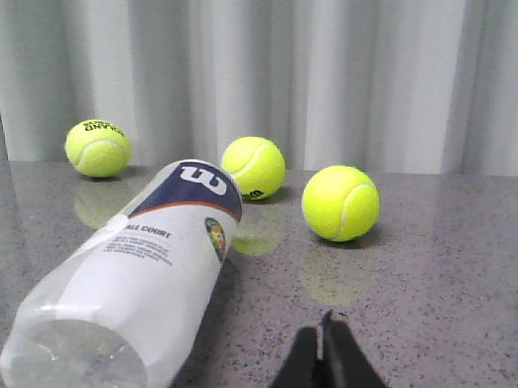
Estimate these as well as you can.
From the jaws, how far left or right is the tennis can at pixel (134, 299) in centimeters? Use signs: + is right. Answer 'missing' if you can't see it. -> -8
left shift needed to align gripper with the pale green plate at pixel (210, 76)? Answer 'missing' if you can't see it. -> missing
